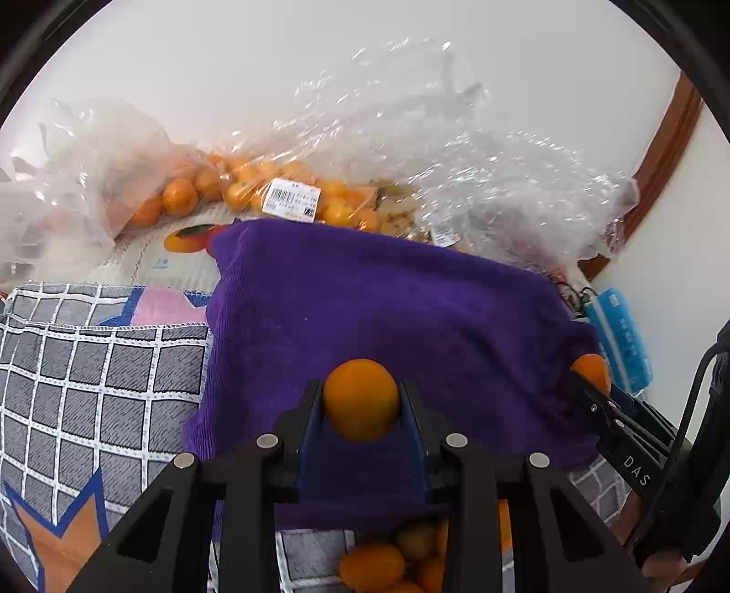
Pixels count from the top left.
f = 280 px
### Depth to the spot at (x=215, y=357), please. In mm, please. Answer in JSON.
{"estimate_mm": 135}

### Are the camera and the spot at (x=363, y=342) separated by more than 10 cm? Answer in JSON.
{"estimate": true}

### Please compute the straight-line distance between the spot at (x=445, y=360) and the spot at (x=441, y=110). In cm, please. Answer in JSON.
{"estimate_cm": 26.1}

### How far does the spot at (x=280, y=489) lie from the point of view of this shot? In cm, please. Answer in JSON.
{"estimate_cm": 6.3}

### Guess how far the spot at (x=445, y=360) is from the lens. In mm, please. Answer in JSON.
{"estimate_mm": 215}

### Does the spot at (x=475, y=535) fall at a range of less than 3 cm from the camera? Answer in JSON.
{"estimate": false}

